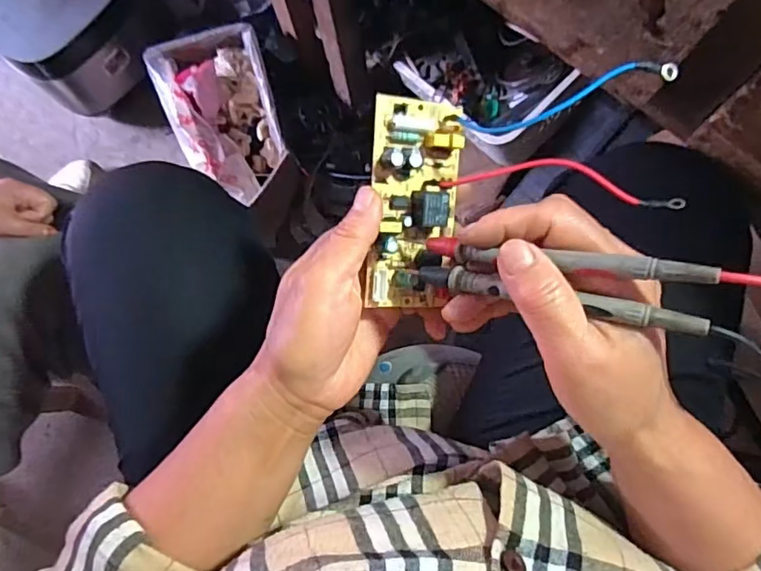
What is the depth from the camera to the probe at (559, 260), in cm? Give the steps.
Opposite edges: (427, 247), (720, 274)
Real span across the line of sight ≈ 13.1 cm
Span in pixels = sqrt((720 - 427)^2 + (274 - 247)^2) = 294 px
Focal length ≈ 550 px
Depth = focal length * real span / span in pixels = 550 * 13.1 / 294 = 24.5 cm
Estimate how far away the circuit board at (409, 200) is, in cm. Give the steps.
Opposite edges: (420, 100), (406, 308)
Real span across the line of sight ≈ 11.2 cm
Span in pixels = sqrt((420 - 406)^2 + (308 - 100)^2) = 208 px
Depth = focal length * real span / span in pixels = 550 * 11.2 / 208 = 29.6 cm
